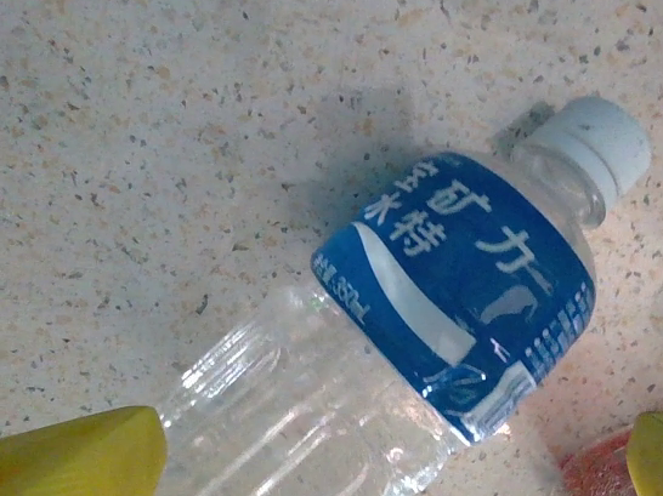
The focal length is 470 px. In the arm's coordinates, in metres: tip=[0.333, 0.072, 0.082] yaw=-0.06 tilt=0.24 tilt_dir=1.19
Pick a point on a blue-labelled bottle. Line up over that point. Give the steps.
Blue-labelled bottle: at (438, 308)
Spot straight below the gripper: (380, 308)
Gap right in the image ≈ 0.011 m
Gap up in the image ≈ 0.019 m
Image right, in the arm's axes = (cos(yaw), sin(yaw)) = (cos(-0.06), sin(-0.06)) = (0.998, -0.060)
Image up, in the arm's axes = (-sin(yaw), cos(yaw)) = (0.060, 0.998)
Move = gap right · image right + gap up · image up = 0.011 · (0.998, -0.060) + 0.019 · (0.060, 0.998) = (0.012, 0.018) m
New position = tip + move = (0.333, 0.072) + (0.012, 0.018) = (0.345, 0.090) m
Distance to move = √(0.012² + 0.018²) = 0.022 m
Lined up to begin with (within 0.02 m)? 0.022 ≥ 0.02, so no
